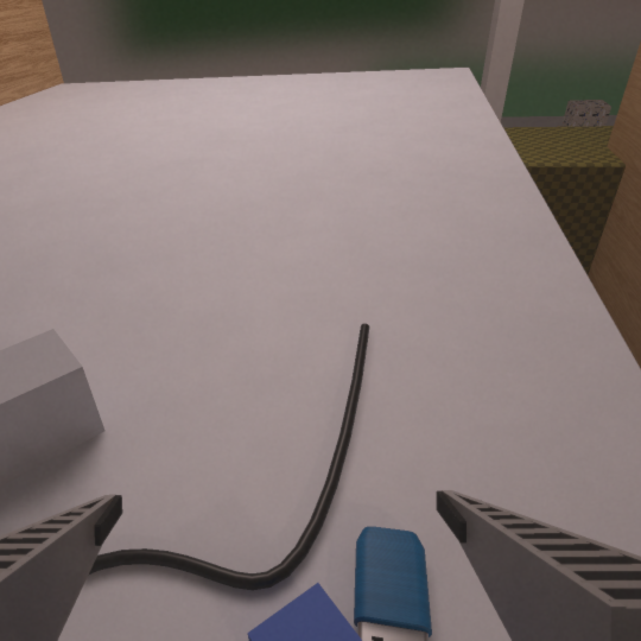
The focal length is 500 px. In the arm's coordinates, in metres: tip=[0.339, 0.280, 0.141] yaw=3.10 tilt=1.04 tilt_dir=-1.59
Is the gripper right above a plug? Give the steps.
Plug: at (391, 586)
Spot straight below the gripper: (287, 621)
Error right in the image ≈ 0.041 m
Error up in the image ≈ 0.021 m
Image right, in the arm's axes = (cos(yaw), sin(yaw)) = (cos(3.10), sin(3.10)) = (-0.999, 0.042)
Image up, in the arm's axes = (-sin(yaw), cos(yaw)) = (-0.042, -0.999)
Move = error right · image right + error up · image up = 0.041 · (-0.999, 0.042) + 0.021 · (-0.042, -0.999) = (-0.042, -0.019) m
Target = tip + move = (0.339, 0.280) + (-0.042, -0.019) = (0.297, 0.261) m
Length of the move = √((-0.042)² + (-0.019)²) = 0.046 m
Lined up (within 0.02 m)? 0.046 ≥ 0.02, so no
